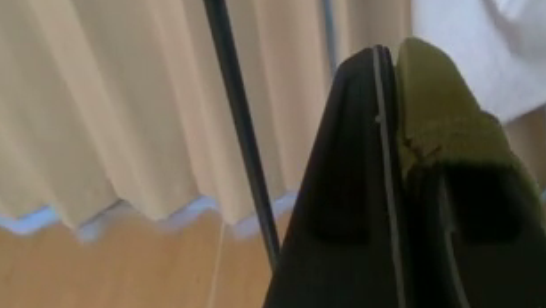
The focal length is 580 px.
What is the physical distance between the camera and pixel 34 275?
1.337m

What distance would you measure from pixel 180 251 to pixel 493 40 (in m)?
0.843

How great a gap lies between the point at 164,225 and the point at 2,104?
433 millimetres

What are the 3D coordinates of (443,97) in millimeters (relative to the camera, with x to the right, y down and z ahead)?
(32, -11, 105)

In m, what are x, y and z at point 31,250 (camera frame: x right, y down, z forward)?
(-0.532, 0.207, 1.386)

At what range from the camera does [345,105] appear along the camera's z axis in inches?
4.25

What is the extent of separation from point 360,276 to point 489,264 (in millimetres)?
18

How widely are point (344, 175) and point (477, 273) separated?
0.088ft

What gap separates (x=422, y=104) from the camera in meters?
0.103

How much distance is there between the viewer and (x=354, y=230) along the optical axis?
8.7 centimetres

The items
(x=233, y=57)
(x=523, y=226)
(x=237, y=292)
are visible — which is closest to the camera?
(x=523, y=226)

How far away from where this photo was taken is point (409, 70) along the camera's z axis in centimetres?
11.4

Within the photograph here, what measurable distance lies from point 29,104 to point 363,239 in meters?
1.121

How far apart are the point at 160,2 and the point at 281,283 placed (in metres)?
0.871

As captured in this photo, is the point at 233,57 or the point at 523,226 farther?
the point at 233,57

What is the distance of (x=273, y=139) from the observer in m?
1.180

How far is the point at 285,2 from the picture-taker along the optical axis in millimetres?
895

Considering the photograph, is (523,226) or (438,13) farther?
(438,13)

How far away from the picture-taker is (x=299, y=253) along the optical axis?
3.34 inches

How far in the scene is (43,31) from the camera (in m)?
1.018

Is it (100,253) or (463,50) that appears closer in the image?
(463,50)

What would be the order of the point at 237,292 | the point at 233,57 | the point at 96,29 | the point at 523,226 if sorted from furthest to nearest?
the point at 237,292
the point at 96,29
the point at 233,57
the point at 523,226

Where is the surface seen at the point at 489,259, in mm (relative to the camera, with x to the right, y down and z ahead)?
(30, 15, 79)
